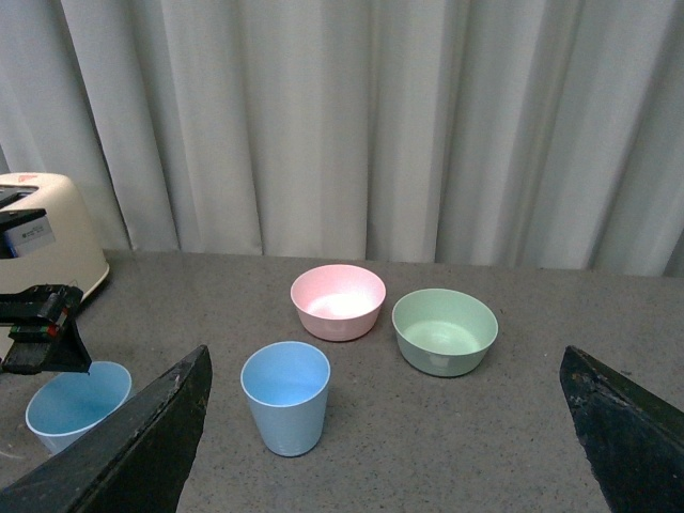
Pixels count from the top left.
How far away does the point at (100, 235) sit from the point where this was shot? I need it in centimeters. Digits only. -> 70.1
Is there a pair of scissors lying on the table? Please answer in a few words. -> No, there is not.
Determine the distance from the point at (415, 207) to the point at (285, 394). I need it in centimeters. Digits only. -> 35.5
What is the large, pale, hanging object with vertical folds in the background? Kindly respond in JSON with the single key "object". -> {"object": "curtain"}
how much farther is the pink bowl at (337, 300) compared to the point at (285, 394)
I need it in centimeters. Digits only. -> 16.8
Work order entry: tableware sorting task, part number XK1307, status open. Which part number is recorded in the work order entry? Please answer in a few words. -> XK1307
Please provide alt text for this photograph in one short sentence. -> Pastel cups and bowls stand on a grey surface before a pale curtain, with dark gripper fingers at the edges.
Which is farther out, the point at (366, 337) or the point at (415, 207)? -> point at (415, 207)
